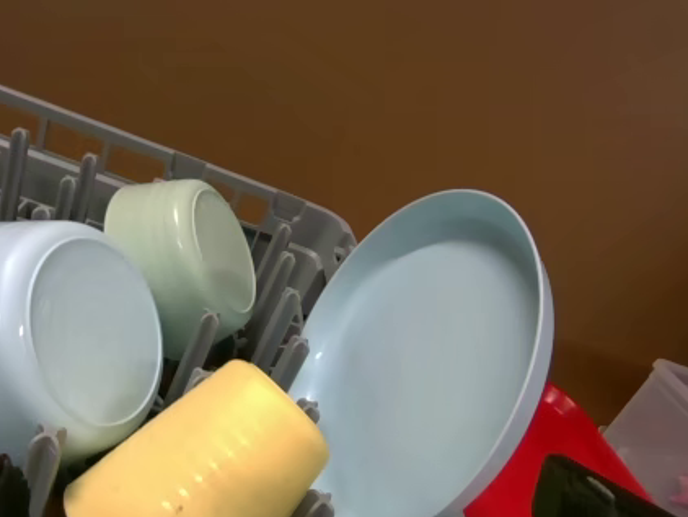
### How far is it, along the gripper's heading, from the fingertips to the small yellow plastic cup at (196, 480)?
2.7 in

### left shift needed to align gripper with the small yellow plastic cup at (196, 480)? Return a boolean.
true

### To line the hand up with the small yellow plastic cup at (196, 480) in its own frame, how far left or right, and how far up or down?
left: 1.2 in and down: 2.7 in

